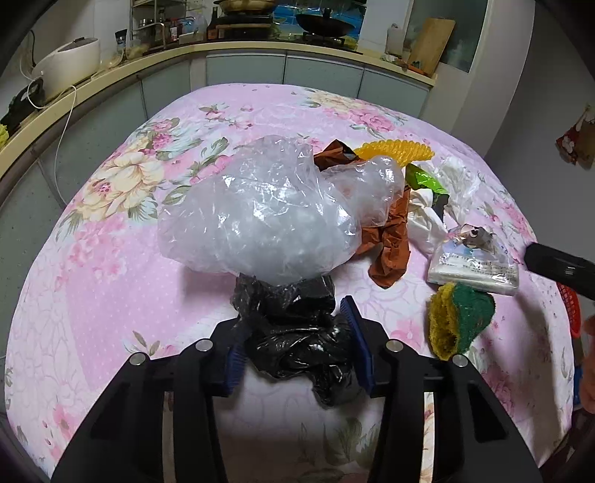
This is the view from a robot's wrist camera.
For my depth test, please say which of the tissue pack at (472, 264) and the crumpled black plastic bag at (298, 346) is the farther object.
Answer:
the tissue pack
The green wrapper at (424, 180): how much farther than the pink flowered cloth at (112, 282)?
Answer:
about 5.8 centimetres
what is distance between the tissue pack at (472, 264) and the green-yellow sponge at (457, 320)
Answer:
about 4.9 centimetres
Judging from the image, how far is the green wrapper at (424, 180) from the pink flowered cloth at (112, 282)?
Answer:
about 25.7 centimetres
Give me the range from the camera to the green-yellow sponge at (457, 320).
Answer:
about 9.9 centimetres
